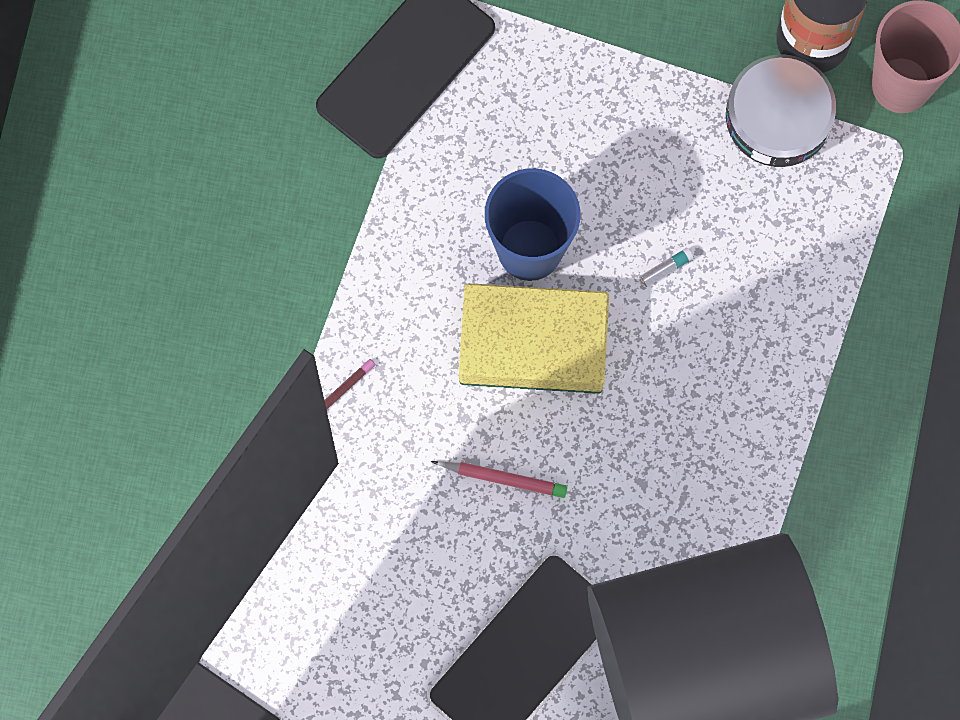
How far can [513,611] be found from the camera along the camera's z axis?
2.269 metres

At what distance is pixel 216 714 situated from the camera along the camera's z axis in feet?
7.376

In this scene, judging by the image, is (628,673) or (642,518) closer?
(628,673)

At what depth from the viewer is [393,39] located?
2.373 m

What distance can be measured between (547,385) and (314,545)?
21.8 cm

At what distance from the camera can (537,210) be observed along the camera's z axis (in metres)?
2.322

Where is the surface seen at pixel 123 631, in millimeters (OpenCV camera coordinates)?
(-218, 166, 1815)

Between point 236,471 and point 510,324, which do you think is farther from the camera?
point 510,324

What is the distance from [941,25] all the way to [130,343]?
67.8cm

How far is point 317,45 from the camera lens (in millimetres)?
2381

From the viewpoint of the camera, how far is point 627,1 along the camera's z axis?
2.391m

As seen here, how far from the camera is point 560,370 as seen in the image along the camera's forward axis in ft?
7.481

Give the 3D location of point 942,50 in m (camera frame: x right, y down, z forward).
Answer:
(0.362, -0.242, 2.322)

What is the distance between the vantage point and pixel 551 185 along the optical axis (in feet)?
7.437

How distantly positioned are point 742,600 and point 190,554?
39.2 cm

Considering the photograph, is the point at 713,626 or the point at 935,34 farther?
the point at 935,34

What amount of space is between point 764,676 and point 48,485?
32.53 inches
